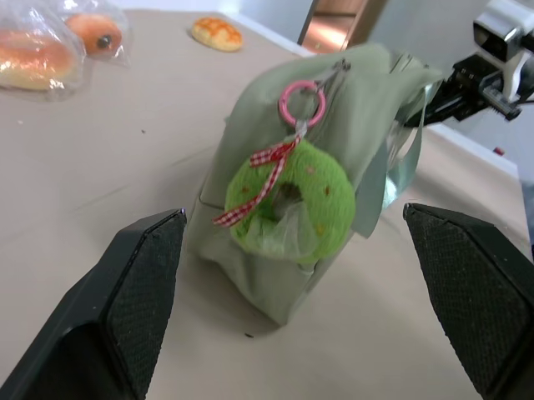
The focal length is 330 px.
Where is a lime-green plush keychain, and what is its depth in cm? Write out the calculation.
Position in the image: (299, 224)
Edges: (230, 229), (352, 185)
Apparent size = sqrt((352 - 230)**2 + (229 - 185)**2) = 130 px
Actual size ~ 6.2 cm
Distance = focal length * actual size / apparent size = 330 * 6.2 / 130 = 15.7 cm
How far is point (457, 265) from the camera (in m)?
0.076
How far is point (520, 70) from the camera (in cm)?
29.8
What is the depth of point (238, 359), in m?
0.204
